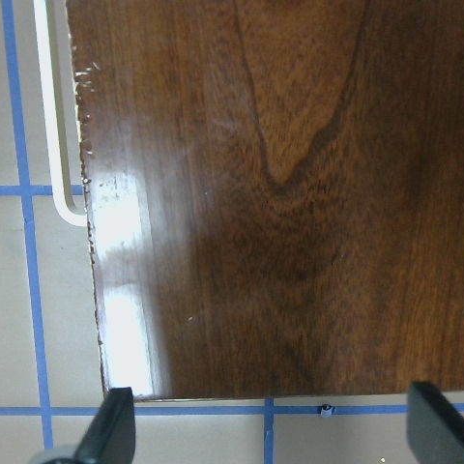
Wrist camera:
How far forward, along the gripper's axis, is the white handle from the tips of the jaws?
(A) 12.7 cm
(B) 8.8 cm
(C) 18.3 cm
(D) 26.3 cm
Answer: (A)
How far must the arm move sideways so the gripper is aligned with the white handle?
(A) right: 12.0 cm
(B) left: 12.0 cm
Answer: (B)
In the tool frame, what's the up-or-down component of the offset to the white handle from the tool axis?
(A) up: 6.7 cm
(B) down: 6.7 cm
Answer: (A)
